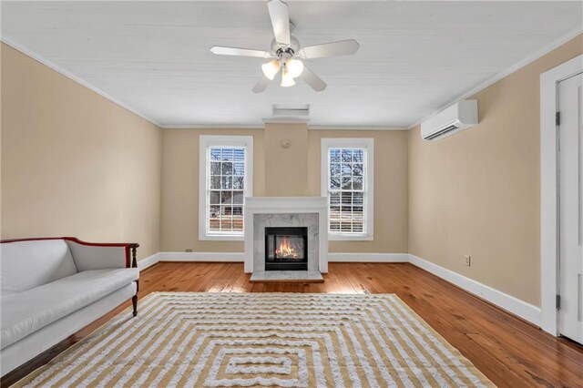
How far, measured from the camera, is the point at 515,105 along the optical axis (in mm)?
2928

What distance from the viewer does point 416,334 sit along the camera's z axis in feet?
8.07

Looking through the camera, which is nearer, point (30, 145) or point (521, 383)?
point (521, 383)

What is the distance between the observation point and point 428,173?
4648 mm

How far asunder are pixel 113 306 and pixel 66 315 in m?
0.49

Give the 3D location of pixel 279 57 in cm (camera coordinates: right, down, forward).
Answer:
(-10, -106, 226)

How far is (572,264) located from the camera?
239 cm

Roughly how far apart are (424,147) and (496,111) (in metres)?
1.64

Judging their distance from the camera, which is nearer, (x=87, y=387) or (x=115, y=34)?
(x=87, y=387)

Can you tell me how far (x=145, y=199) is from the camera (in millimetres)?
4793

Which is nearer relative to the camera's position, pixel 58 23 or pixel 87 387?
pixel 87 387

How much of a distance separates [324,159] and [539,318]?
3610mm

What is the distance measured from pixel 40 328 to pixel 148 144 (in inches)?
141

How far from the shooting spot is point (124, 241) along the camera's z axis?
4.18m

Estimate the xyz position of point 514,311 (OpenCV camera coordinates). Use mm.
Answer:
(2217, 1174, 2906)

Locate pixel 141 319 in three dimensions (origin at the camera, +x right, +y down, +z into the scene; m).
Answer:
(-1.41, 1.18, 2.75)

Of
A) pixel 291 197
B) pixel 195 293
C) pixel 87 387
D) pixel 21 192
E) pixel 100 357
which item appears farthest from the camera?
pixel 291 197

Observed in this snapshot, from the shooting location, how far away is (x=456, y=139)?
3.88 metres

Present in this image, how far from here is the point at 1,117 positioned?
94.1 inches

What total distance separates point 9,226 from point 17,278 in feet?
1.82

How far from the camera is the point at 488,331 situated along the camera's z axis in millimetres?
2559

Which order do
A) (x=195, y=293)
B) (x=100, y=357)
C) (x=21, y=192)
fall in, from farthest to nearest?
(x=195, y=293)
(x=21, y=192)
(x=100, y=357)

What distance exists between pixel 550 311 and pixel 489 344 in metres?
0.71
